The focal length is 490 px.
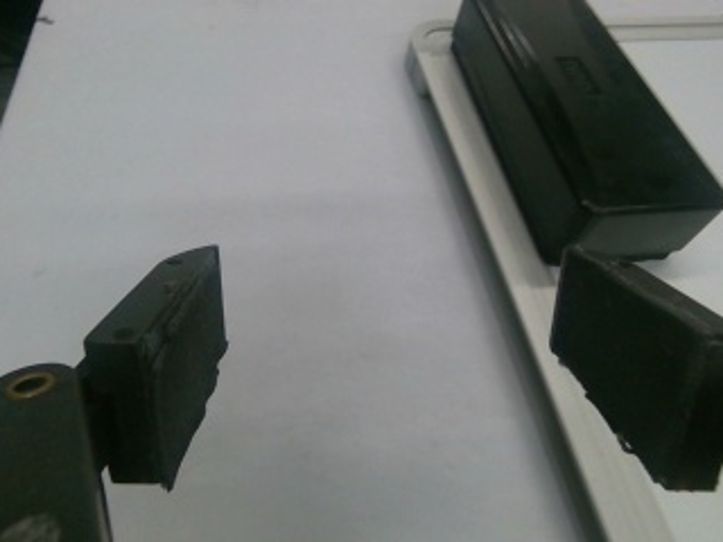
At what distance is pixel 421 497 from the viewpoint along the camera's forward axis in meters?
0.13

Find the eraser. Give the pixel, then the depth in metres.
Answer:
[586, 125], 0.163 metres

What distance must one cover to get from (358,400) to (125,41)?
19.5 centimetres

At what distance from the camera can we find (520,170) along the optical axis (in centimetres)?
17.6

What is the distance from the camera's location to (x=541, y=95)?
0.556 feet

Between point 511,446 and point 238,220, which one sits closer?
point 511,446

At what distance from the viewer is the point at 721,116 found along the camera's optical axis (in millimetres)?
228

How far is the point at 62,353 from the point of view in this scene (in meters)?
0.14

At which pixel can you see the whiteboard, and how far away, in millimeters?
[493,226], 170 millimeters

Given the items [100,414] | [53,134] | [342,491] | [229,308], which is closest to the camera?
[100,414]

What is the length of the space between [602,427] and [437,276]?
0.07 m

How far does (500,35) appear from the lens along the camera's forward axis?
18.7 cm

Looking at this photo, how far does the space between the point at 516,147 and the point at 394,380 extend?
93 millimetres

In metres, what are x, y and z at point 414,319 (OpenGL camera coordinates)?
(0.017, -0.016, -0.160)

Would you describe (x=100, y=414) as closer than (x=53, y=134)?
Yes

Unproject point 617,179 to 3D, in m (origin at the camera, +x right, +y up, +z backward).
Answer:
(0.077, 0.028, -0.151)

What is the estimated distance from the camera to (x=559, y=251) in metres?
0.16

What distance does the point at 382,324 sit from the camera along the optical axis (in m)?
0.16

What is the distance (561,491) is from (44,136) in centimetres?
21.6
